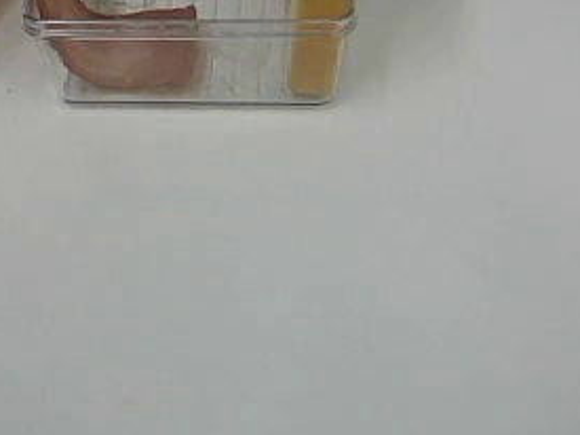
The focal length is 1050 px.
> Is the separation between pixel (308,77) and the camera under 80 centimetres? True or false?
true
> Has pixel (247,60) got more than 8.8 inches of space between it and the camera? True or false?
true
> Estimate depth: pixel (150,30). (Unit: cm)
about 41.2 centimetres
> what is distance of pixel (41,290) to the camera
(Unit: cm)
about 39.0 centimetres
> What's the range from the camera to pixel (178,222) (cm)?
about 41.1 centimetres
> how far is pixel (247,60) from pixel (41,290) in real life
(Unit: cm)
about 12.4 centimetres
